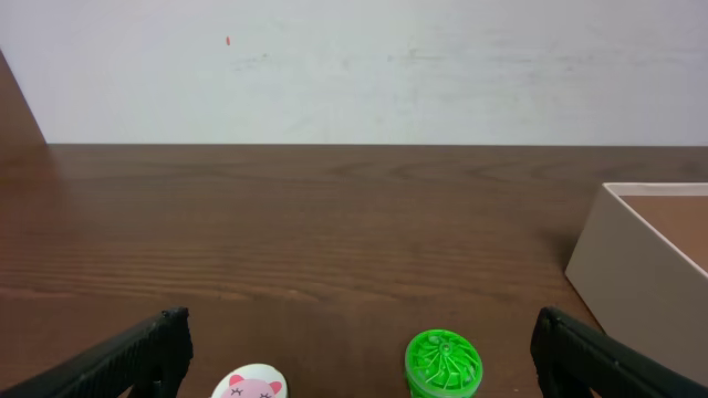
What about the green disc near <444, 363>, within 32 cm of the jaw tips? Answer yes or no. Yes.
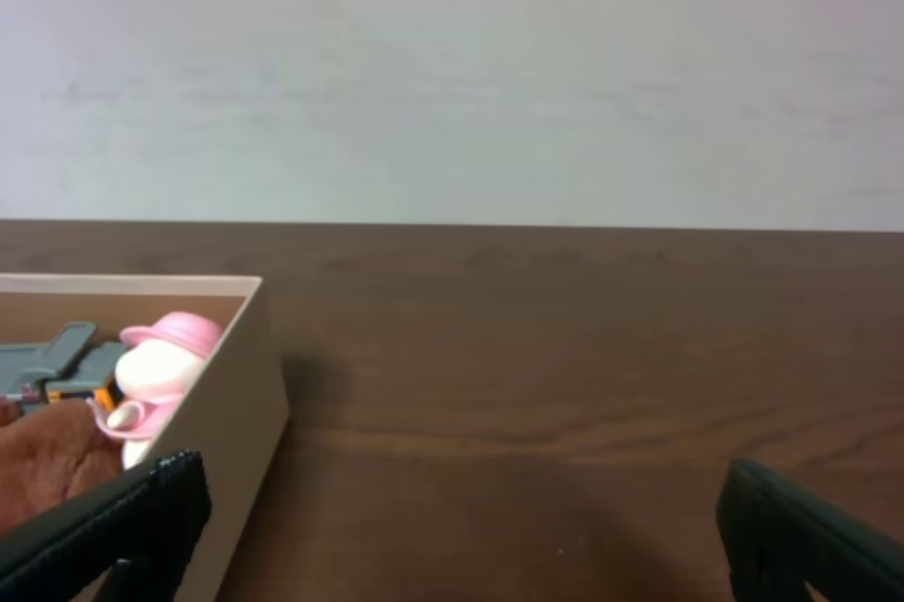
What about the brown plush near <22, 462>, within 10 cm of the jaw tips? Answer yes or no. No.
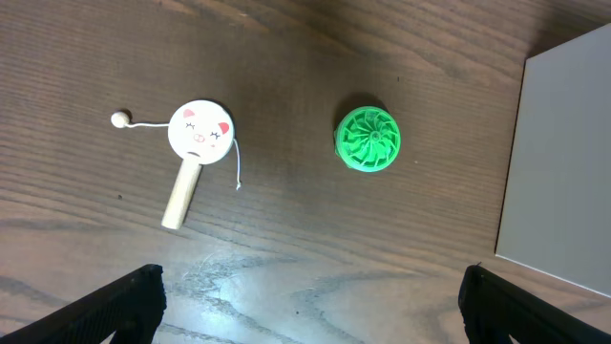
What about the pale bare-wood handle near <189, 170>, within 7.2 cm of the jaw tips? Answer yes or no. No.
